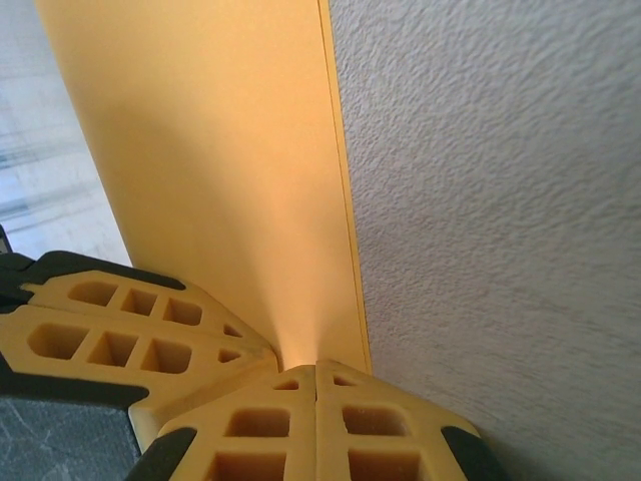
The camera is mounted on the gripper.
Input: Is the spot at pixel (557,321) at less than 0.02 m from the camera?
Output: No
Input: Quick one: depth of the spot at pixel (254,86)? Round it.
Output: 0.07 m
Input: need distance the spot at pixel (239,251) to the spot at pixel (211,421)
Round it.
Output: 0.04 m
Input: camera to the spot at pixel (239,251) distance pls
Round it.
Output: 0.09 m
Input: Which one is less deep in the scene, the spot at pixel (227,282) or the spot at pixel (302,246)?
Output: The spot at pixel (302,246)
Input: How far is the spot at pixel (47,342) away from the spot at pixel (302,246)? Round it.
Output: 0.06 m
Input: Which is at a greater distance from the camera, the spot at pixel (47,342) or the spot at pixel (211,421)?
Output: The spot at pixel (47,342)
